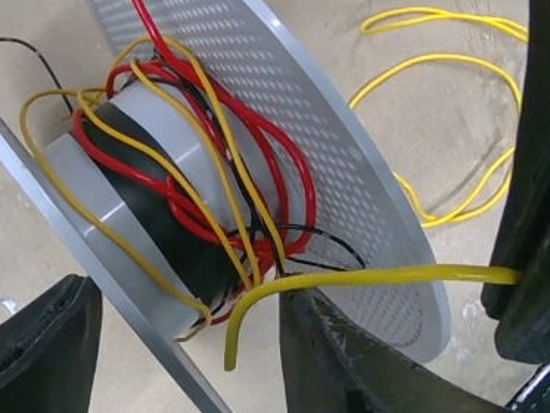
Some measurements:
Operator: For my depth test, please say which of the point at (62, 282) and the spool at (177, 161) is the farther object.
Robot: the spool at (177, 161)
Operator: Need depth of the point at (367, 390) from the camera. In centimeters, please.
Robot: about 8.1 cm
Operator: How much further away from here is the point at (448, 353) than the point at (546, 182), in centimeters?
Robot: about 27.2 cm
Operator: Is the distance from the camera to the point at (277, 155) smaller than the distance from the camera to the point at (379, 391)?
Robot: no
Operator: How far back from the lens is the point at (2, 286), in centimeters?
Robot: about 30.4 cm
